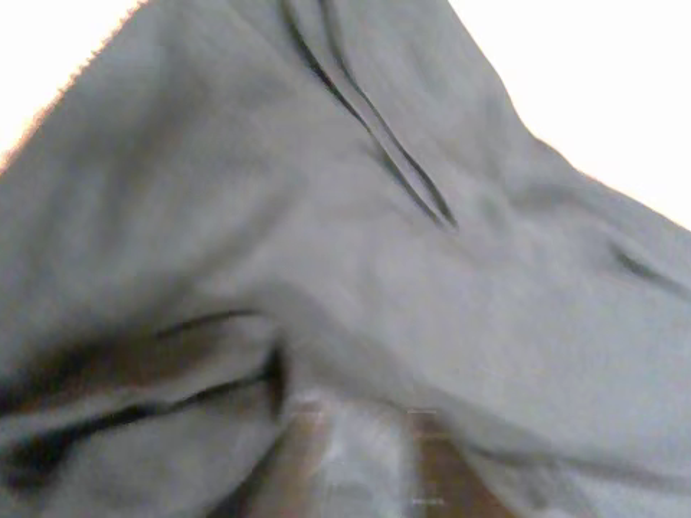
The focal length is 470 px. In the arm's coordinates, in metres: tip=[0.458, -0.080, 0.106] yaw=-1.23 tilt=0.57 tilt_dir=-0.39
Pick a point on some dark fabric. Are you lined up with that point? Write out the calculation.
Dark fabric: at (282, 258)
Going straight down, the gripper lands at: (264, 330)
Error right in the image ≈ 0.008 m
Error up in the image ≈ 0.030 m
Image right, in the arm's axes = (cos(yaw), sin(yaw)) = (cos(-1.23), sin(-1.23)) = (0.334, -0.942)
Image up, in the arm's axes = (-sin(yaw), cos(yaw)) = (0.942, 0.334)
Move = error right × image right + error up × image up = 0.008 × (0.334, -0.942) + 0.030 × (0.942, 0.334) = (0.031, 0.002) m
New position = tip + move = (0.458, -0.080) + (0.031, 0.002) = (0.489, -0.078) m
Length of the move = √(0.031² + 0.002²) = 0.031 m
Lined up (within 0.02 m)? 0.031 ≥ 0.02, so no
